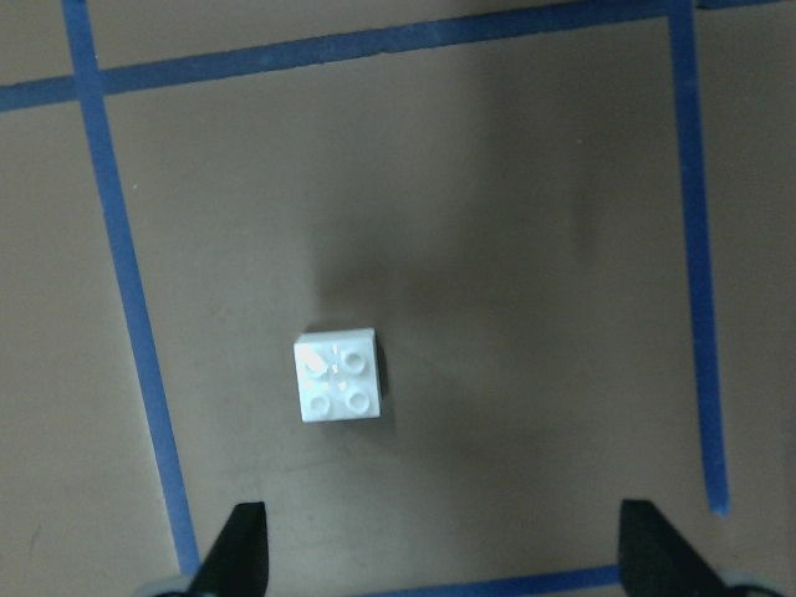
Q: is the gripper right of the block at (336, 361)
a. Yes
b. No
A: a.
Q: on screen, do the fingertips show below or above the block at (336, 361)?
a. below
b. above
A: a.
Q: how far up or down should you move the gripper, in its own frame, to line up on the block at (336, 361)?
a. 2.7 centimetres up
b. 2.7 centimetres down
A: a.
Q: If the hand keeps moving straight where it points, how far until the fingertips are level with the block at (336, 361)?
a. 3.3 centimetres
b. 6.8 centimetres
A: b.
